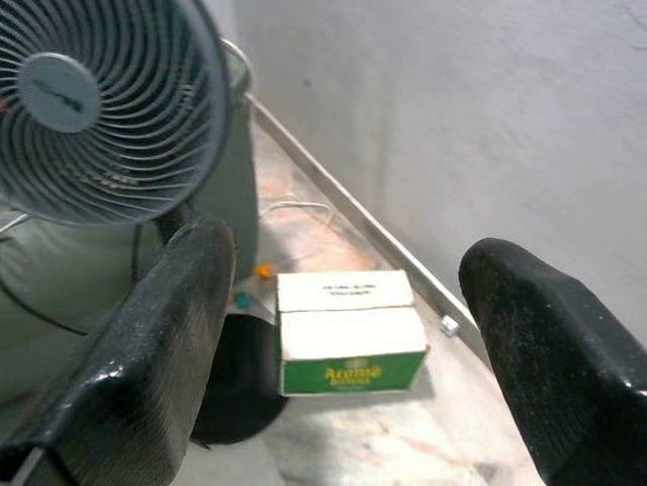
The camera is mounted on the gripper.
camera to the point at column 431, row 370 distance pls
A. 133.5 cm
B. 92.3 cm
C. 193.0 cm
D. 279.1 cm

B. 92.3 cm

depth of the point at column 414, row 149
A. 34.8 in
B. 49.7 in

A. 34.8 in

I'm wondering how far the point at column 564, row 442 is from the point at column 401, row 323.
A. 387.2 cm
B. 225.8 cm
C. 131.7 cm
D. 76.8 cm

D. 76.8 cm

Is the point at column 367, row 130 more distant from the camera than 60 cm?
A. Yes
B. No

A. Yes

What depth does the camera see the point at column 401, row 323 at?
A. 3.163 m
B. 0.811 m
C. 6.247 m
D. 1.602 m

B. 0.811 m

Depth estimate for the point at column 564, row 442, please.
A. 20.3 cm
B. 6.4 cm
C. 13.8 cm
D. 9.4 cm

B. 6.4 cm

